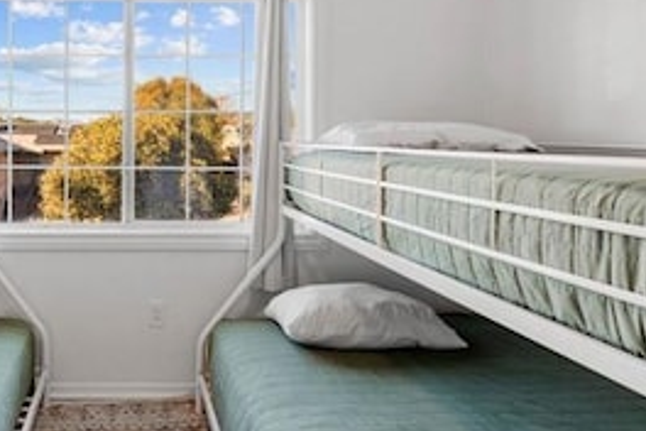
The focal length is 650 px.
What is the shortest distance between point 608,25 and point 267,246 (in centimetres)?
162

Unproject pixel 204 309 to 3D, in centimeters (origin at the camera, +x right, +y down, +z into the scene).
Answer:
(-59, 45, 319)

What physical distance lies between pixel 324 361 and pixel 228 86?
1433mm

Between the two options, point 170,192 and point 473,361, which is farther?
point 170,192

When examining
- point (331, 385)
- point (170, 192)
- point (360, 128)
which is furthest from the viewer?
point (170, 192)

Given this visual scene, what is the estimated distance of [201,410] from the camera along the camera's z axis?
3038 millimetres

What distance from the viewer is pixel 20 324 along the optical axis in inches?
111

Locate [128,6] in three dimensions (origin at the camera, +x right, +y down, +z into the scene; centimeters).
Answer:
(-96, -104, 304)

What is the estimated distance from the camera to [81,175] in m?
3.09

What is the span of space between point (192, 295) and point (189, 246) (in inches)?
9.3

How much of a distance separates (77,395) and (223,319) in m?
0.79

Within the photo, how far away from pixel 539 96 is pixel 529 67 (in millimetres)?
147

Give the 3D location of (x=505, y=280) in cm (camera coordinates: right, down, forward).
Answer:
(34, 12, 151)

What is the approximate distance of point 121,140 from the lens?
3.13 meters

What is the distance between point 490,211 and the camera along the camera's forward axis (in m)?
1.55

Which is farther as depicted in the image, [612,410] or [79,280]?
[79,280]

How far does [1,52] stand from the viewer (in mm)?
2926

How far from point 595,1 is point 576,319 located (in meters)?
1.90

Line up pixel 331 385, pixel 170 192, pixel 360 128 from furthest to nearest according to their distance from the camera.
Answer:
pixel 170 192 > pixel 360 128 > pixel 331 385

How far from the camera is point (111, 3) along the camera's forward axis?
3024mm

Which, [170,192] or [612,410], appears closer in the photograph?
[612,410]

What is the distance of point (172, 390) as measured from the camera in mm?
3181

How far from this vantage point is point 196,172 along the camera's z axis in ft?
10.7
